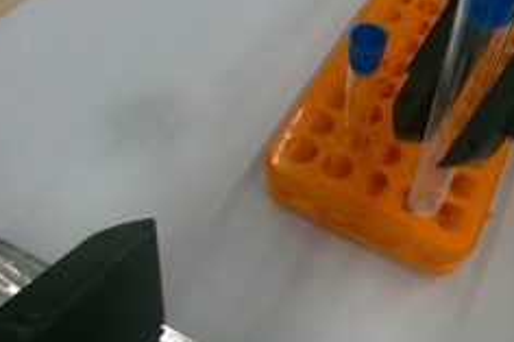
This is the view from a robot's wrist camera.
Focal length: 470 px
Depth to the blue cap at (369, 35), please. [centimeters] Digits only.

19.8

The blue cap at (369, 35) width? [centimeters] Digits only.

1.4

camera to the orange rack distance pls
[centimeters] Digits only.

25.6

